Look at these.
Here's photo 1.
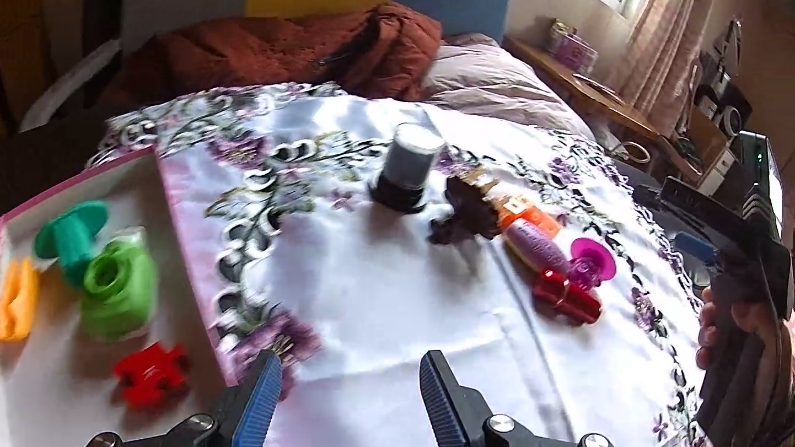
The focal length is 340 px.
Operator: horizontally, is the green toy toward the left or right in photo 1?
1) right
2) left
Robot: 2) left
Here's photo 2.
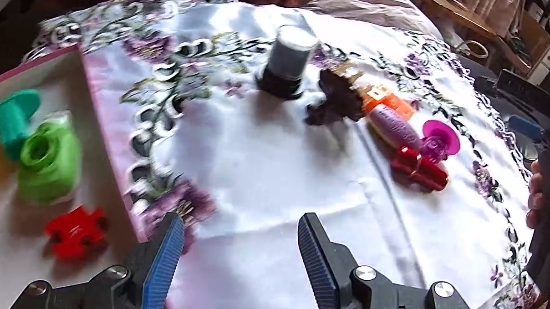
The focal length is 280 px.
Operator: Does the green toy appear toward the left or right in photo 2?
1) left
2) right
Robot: 1) left
